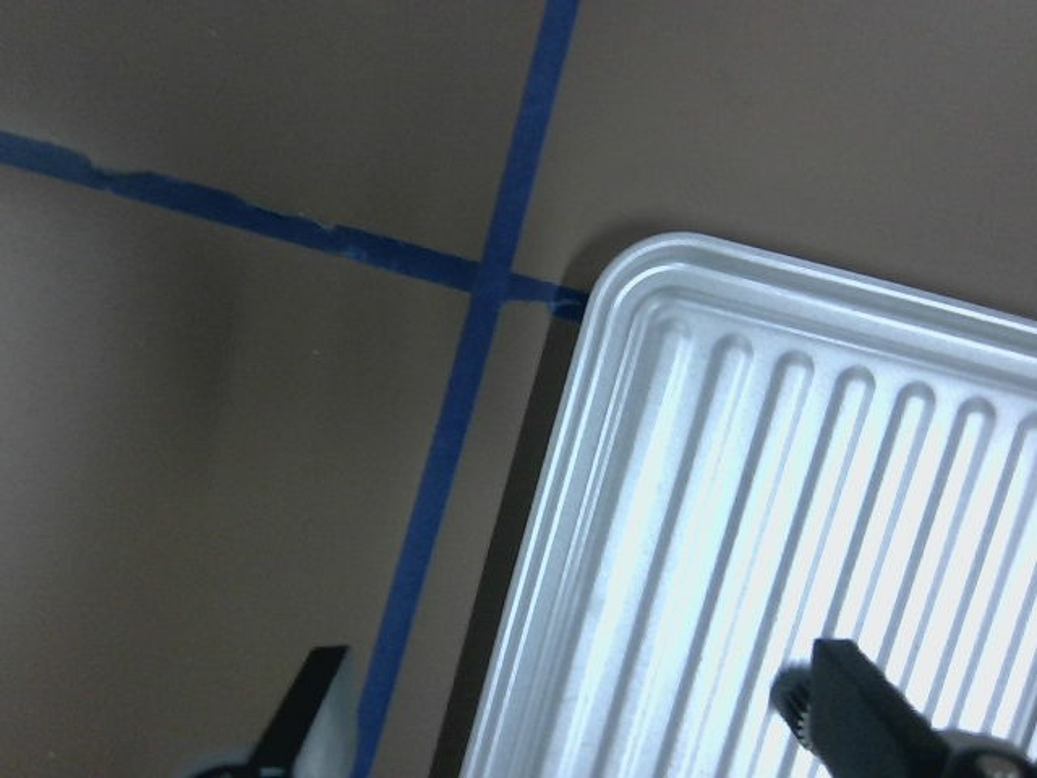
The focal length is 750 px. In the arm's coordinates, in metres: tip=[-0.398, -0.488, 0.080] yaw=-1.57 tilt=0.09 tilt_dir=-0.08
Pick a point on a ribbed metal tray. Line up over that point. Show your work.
Ribbed metal tray: at (794, 453)
Spot straight below the gripper: (557, 561)
Offset right in the picture ≈ 0.077 m
Offset up in the picture ≈ 0.034 m
Picture right, in the arm's axes = (cos(yaw), sin(yaw)) = (cos(-1.57), sin(-1.57)) = (0.001, -1.000)
Picture up, in the arm's axes = (-sin(yaw), cos(yaw)) = (1.000, 0.001)
Move = offset right * picture right + offset up * picture up = 0.077 * (0.001, -1.000) + 0.034 * (1.000, 0.001) = (0.034, -0.077) m
Target = tip + move = (-0.398, -0.488) + (0.034, -0.077) = (-0.364, -0.565) m
Distance to move = sqrt(0.034^2 + (-0.077)^2) = 0.084 m
Lined up before moving (within 0.02 m)? 0.084 >= 0.02, so no
